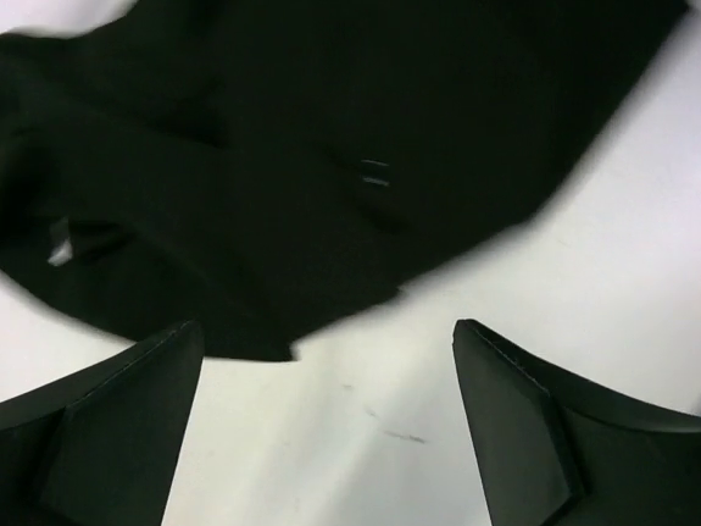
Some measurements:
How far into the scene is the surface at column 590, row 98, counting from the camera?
26.2 centimeters
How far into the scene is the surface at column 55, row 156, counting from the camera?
31.1 centimeters
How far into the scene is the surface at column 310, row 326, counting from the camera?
30.9 centimeters
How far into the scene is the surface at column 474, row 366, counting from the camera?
12.7 centimeters
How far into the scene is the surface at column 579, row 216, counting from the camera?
27.0 centimeters
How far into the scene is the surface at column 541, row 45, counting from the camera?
26.3 centimeters
